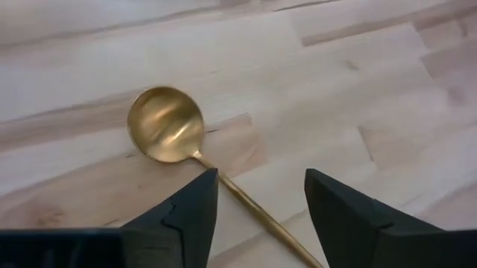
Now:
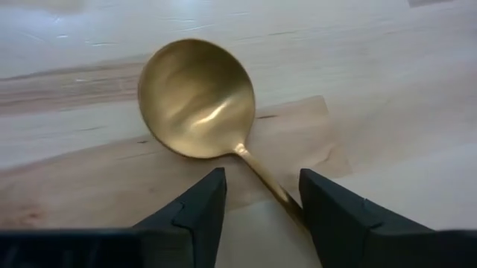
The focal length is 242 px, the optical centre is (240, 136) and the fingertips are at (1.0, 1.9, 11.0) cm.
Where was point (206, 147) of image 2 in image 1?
[175, 155]
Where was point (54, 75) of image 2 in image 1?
[56, 113]
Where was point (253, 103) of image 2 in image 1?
[202, 123]
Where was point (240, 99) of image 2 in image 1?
[195, 122]
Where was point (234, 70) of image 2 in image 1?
[190, 105]
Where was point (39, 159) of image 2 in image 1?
[55, 176]
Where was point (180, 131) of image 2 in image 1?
[156, 147]
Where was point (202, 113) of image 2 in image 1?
[172, 134]
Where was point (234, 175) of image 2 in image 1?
[194, 171]
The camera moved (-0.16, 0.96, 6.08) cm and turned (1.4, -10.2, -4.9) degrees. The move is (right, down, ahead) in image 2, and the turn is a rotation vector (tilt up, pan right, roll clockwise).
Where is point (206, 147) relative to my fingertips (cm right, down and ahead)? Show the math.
Match in image 1: (175, 155)
Lens distortion: small, but the point shifts too little to triangulate reliably
Estimated depth ~ 10.3 cm
Right of the camera = (x - centre x) * depth / focal length = (206 - 240) * 10.3 / 242 = -1.4 cm
Down from the camera = (y - centre y) * depth / focal length = (147 - 136) * 10.3 / 242 = 0.5 cm
From the fingertips = (right, down, depth) - fingertips = (-1.4, 0.5, 10.3) - (1.0, 1.9, 11.0) = (-2.4, -1.4, -0.7) cm
If I closed now, would that point be between the fingertips? maybe
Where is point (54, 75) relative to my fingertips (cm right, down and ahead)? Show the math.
Match in image 1: (56, 113)
Lens distortion: small
With the camera's turn undone = (56, 113) rotated by (-1.4, 10.2, 4.9) degrees = (119, 109)
Parallax in x = 119 - 54 = 65 px
Pixels from centre = 119 - 240 = -121 px
Depth = (focal length * move right - pixels from centre * move ahead) / parallax = (242 * (-0.16) - (-121) * 6.08) / 65 = (-38.72 - (-735.68)) / 65 = 696.96 / 65 = 10.7 cm
Right of the camera ~ -8.4 cm
Down from the camera ~ -2.7 cm
From the fingertips = (right, down, depth) - fingertips = (-8.4, -2.7, 10.7) - (1.0, 1.9, 11.0) = (-9.4, -4.6, -0.3) cm
If I closed now, would that point be between the fingertips? no
